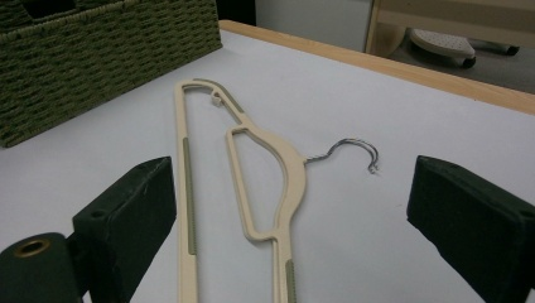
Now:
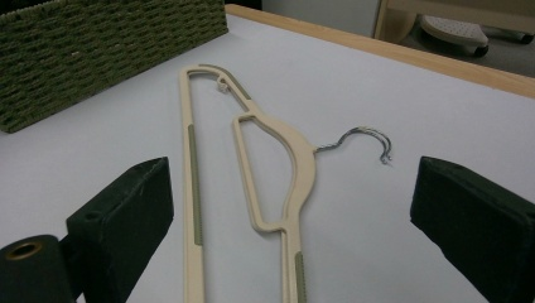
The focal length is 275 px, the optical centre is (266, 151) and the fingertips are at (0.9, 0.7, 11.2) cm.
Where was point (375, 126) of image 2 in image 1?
[363, 137]
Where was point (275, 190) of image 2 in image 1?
[267, 200]
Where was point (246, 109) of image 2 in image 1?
[239, 122]
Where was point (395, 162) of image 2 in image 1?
[382, 171]
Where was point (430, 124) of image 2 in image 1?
[416, 134]
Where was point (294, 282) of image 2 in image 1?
[285, 289]
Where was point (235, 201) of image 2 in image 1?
[228, 211]
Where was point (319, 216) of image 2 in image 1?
[310, 224]
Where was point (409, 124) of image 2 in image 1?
[396, 135]
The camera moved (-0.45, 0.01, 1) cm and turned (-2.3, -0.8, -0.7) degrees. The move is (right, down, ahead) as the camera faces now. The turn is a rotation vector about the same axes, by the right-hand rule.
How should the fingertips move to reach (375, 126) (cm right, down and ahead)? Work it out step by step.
Match in image 1: (363, 137)
Lens distortion: small
With the camera's turn undone = (363, 137) rotated by (2.3, 0.8, 0.7) degrees = (368, 127)
Shift in x = 368 - 375 = -7 px, too small to triangulate
Depth ≈ 30.7 cm
Right of the camera = (x - centre x) · depth / focal length = (375 - 266) · 30.7 / 275 = 12.2 cm
Down from the camera = (y - centre y) · depth / focal length = (126 - 151) · 30.7 / 275 = -2.8 cm
From the fingertips = (right, down, depth) - fingertips = (12.2, -2.8, 30.7) - (0.9, 0.7, 11.2) = (11.3, -3.5, 19.5) cm
Between the fingers? no
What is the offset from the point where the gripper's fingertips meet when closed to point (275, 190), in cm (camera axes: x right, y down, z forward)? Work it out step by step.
Match in image 1: (267, 200)
Lens distortion: small
With the camera's turn undone = (267, 200) rotated by (2.3, 0.8, 0.7) degrees = (270, 189)
Shift in x = 270 - 275 = -5 px, too small to triangulate
Depth ≈ 25.5 cm
Right of the camera = (x - centre x) · depth / focal length = (275 - 266) · 25.5 / 275 = 0.8 cm
Down from the camera = (y - centre y) · depth / focal length = (190 - 151) · 25.5 / 275 = 3.6 cm
From the fingertips = (right, down, depth) - fingertips = (0.8, 3.6, 25.5) - (0.9, 0.7, 11.2) = (-0.1, 2.9, 14.3) cm
Between the fingers? no
